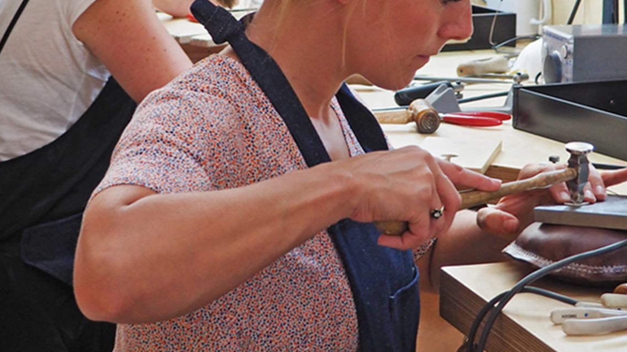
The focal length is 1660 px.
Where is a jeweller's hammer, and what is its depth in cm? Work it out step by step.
Location: (519, 185)
Endpoints: (378, 230), (587, 166)
Apparent span = sqrt((587 - 378)^2 + (230 - 166)^2) = 219 px
True span: about 21.5 cm
Distance from the camera = focal length * true span / apparent span = 1660 * 21.5 / 219 = 163.0 cm
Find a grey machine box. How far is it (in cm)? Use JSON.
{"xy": [615, 52], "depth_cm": 213.3}
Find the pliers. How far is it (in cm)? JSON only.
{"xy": [621, 315], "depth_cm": 149.0}
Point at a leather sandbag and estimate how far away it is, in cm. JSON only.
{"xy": [611, 263], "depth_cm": 154.7}
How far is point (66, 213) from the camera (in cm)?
201.4
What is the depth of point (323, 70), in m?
1.638
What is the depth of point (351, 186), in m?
1.467
